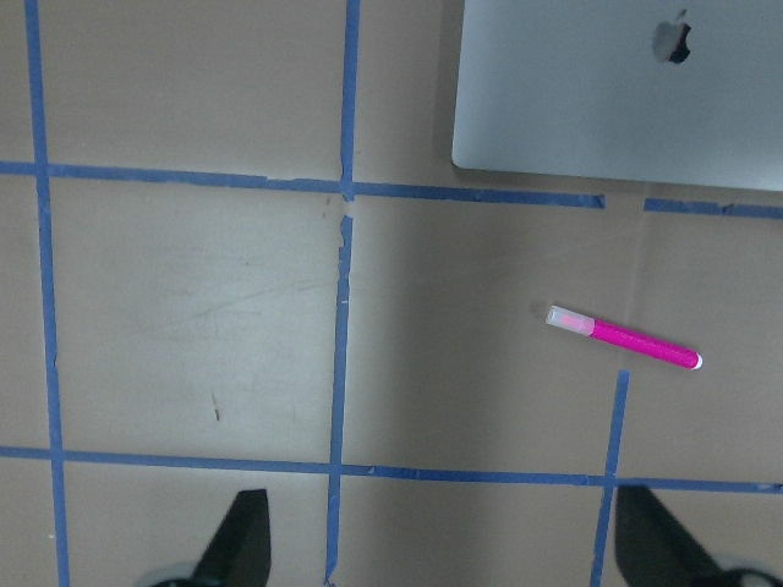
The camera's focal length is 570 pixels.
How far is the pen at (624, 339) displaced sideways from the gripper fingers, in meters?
Right by 0.17 meters.
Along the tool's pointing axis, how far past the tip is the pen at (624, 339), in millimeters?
~307 millimeters.
